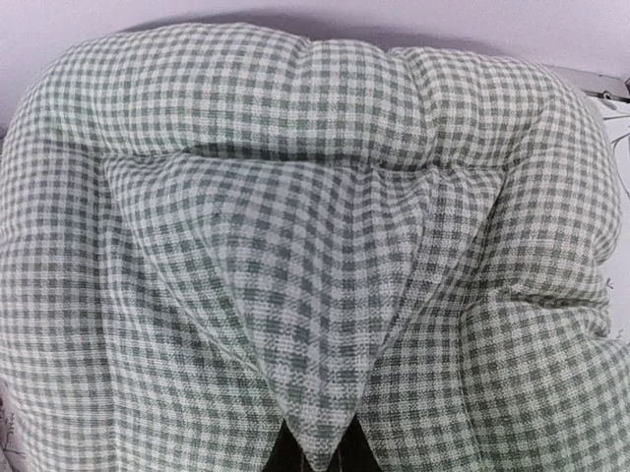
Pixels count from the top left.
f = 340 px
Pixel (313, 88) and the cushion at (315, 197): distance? about 43 mm
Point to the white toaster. There isn't a white toaster in this view.
